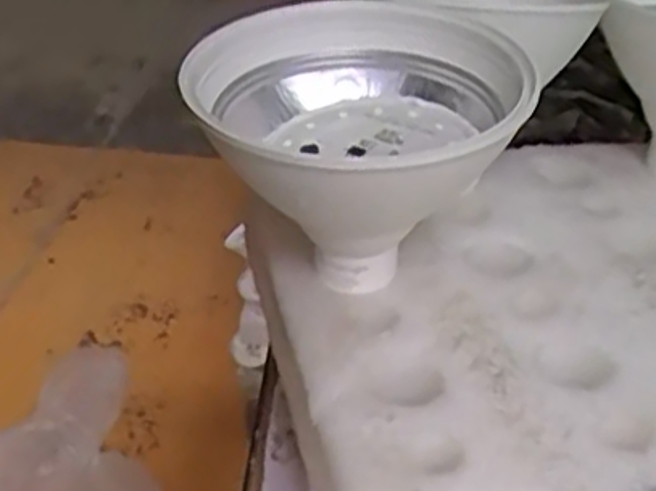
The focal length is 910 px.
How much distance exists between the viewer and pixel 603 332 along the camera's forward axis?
0.318 metres

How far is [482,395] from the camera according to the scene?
288 millimetres

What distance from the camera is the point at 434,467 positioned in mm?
261

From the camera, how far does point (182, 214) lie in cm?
188.6

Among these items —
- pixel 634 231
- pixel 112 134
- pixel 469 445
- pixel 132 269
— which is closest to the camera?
pixel 469 445

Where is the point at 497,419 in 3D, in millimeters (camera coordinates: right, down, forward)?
(52, 53, 278)

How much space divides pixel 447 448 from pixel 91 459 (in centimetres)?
83.2

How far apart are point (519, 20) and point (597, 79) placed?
8.58 inches

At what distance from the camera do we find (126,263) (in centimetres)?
181.1

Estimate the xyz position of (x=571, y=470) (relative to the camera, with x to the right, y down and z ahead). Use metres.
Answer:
(0.070, 0.065, 0.261)

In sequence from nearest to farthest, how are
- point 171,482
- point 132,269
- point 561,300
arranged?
point 561,300 → point 171,482 → point 132,269

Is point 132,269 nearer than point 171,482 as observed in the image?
No

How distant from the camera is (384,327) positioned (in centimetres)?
31.8

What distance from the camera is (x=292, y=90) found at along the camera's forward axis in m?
0.333

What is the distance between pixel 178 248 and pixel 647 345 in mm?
1587

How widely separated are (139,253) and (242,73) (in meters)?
1.563

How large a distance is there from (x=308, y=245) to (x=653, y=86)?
16.3 cm

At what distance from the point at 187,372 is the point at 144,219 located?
502mm

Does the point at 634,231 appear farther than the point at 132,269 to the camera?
No

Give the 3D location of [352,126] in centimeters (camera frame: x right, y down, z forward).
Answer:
(0.9, -4.4, 33.7)

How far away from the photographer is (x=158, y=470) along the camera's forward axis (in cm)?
134.3

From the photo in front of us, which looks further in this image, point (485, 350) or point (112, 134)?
point (112, 134)

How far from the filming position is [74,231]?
1.919 meters
